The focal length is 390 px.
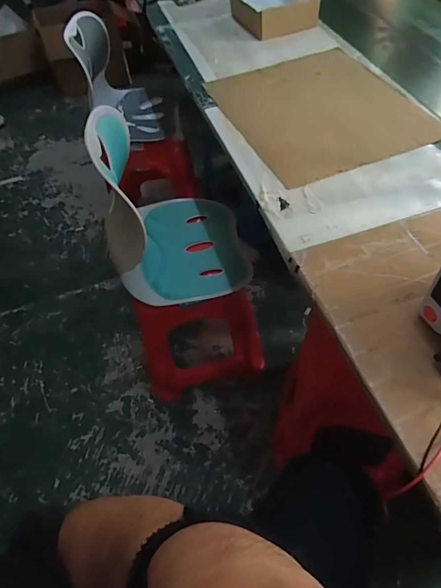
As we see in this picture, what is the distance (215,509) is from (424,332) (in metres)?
0.841

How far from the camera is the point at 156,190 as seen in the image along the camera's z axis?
1.897 metres

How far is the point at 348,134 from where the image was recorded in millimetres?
783

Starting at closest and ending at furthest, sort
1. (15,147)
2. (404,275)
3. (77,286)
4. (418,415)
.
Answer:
(418,415) < (404,275) < (77,286) < (15,147)

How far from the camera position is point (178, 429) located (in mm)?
1204

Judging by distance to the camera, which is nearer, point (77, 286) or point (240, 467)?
point (240, 467)

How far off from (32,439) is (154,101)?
1.217 metres

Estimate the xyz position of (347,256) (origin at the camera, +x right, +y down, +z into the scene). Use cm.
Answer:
(19.6, -5.6, 58.7)

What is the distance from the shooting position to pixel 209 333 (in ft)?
4.435

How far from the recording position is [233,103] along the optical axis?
88.9 cm

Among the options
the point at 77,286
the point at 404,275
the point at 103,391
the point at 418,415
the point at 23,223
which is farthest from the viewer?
the point at 23,223

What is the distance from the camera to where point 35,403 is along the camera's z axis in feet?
4.272

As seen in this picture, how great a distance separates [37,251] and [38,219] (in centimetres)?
21.6

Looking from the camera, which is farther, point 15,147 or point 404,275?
point 15,147

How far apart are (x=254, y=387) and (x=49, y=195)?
57.08 inches

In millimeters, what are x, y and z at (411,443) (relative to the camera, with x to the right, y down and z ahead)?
(216, 169, 412)

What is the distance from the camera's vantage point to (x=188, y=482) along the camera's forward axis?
109.9 cm

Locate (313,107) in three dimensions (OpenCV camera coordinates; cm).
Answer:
(20.2, -39.5, 84.6)

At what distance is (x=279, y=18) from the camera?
1.062 m

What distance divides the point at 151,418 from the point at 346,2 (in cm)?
148.3

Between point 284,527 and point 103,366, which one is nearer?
point 284,527

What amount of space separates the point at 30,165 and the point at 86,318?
1123 millimetres

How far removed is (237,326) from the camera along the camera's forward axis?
109.6cm
